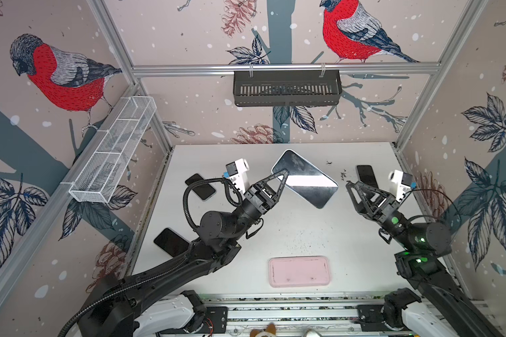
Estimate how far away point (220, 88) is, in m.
1.049
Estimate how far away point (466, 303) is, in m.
0.482
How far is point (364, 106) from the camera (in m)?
1.135
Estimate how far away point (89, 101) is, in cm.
77.5
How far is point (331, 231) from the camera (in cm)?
94.3
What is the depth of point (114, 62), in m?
0.906
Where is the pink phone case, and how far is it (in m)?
(292, 271), 0.818 m
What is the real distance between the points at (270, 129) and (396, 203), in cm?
78.2
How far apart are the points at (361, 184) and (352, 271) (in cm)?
42.3
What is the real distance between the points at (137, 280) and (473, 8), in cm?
121.6
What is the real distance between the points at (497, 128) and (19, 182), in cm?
126.2
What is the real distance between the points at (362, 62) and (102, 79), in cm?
97.0
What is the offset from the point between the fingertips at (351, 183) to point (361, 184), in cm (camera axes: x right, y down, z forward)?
1.1, -0.1, -3.9
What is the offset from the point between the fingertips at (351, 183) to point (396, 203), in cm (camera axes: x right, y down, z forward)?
8.3, 4.2, -5.7
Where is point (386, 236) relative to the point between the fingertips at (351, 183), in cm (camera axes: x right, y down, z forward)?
8.0, 12.8, -1.5
